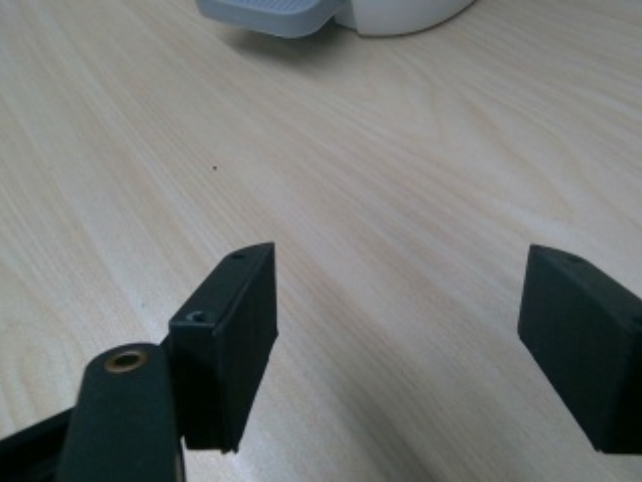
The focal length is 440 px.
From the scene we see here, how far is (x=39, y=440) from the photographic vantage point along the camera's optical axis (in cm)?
6.1

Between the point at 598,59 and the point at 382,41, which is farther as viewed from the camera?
the point at 382,41

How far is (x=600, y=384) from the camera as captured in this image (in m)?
0.068

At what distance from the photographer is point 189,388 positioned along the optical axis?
0.069 meters

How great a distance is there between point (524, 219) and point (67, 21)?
0.273 meters

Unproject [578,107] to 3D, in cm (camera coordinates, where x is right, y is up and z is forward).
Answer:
(10.4, 5.4, 16.7)

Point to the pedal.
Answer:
(273, 11)

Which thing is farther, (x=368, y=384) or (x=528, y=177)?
(x=528, y=177)

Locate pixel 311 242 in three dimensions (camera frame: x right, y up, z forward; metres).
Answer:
(-0.003, 0.000, 0.157)

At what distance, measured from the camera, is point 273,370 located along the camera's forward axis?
0.136 metres

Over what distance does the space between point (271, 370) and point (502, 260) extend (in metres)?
0.082

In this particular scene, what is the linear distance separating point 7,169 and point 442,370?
0.205 metres

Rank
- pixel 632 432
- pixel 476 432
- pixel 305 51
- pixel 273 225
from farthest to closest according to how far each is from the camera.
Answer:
pixel 305 51
pixel 273 225
pixel 476 432
pixel 632 432

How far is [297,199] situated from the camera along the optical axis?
0.168 metres

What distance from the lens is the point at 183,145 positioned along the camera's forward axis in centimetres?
19.4

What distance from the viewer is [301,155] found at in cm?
17.9

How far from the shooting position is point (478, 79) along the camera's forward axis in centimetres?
18.4

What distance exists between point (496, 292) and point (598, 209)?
49 millimetres
